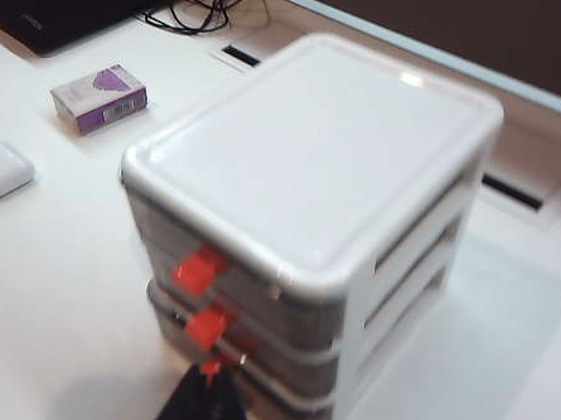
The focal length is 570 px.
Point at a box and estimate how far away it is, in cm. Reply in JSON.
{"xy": [300, 207], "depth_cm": 25.3}
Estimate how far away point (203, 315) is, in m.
0.299
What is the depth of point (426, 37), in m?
0.593
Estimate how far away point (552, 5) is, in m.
0.482
